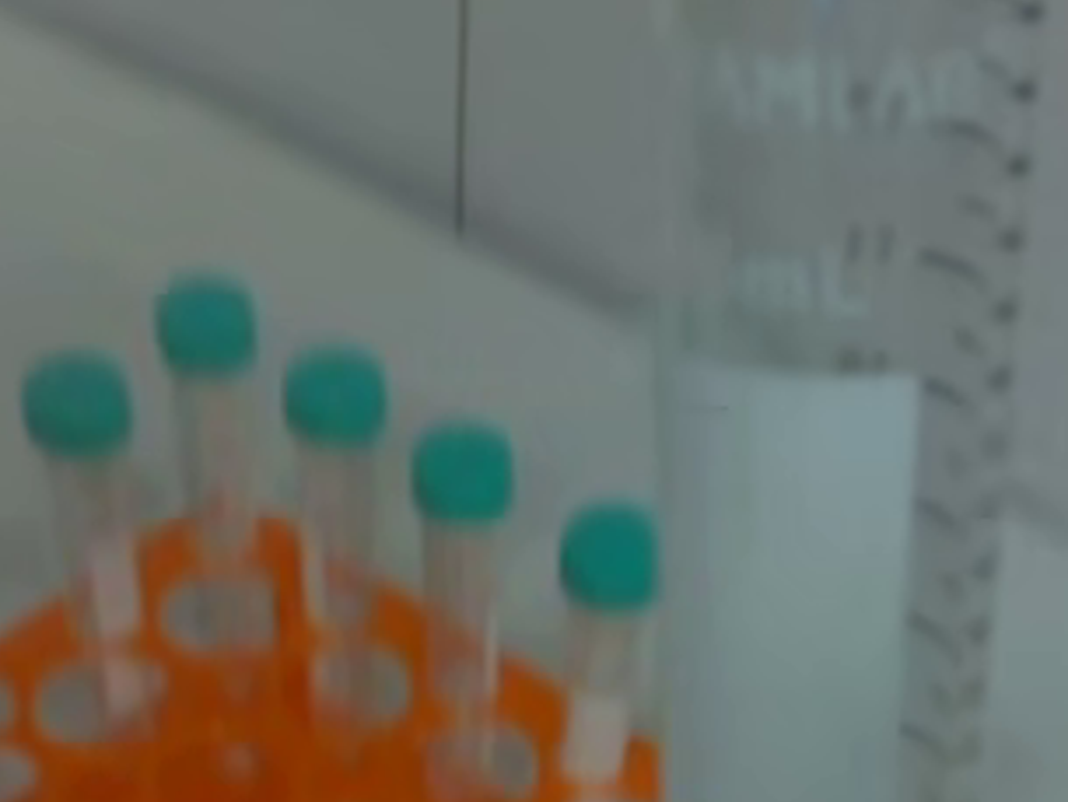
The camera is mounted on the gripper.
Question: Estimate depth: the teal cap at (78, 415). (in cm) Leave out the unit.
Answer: 43

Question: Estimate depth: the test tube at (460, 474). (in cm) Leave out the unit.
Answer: 43

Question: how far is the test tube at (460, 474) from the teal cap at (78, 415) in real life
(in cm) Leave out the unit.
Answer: 8

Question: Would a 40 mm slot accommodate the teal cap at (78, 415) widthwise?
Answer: Yes

